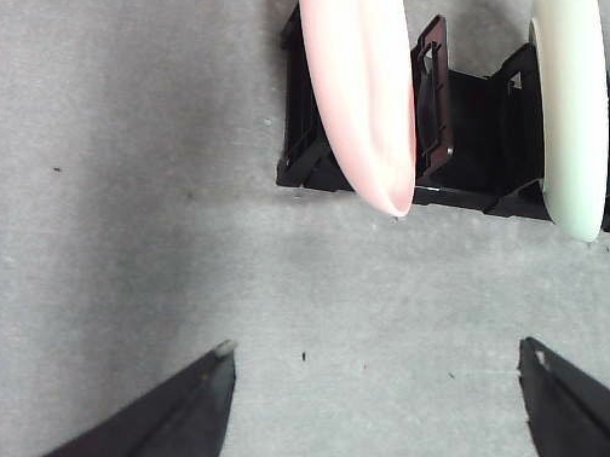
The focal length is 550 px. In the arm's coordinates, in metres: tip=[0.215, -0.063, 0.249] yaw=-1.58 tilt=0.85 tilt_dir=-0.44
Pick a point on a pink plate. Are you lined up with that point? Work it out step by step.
Pink plate: at (354, 116)
Going straight down, the gripper lands at: (209, 417)
Offset right in the image ≈ 0.030 m
Offset up in the image ≈ 0.128 m
Image right, in the arm's axes = (cos(yaw), sin(yaw)) = (cos(-1.58), sin(-1.58)) = (-0.009, -1.000)
Image up, in the arm's axes = (-sin(yaw), cos(yaw)) = (1.000, -0.009)
Move = offset right × image right + offset up × image up = 0.030 × (-0.009, -1.000) + 0.128 × (1.000, -0.009) = (0.128, -0.031) m
Target = tip + move = (0.215, -0.063) + (0.128, -0.031) = (0.343, -0.094) m
Length of the move = √(0.128² + (-0.031)²) = 0.132 m
Lined up (within 0.02 m)? 0.132 ≥ 0.02, so no
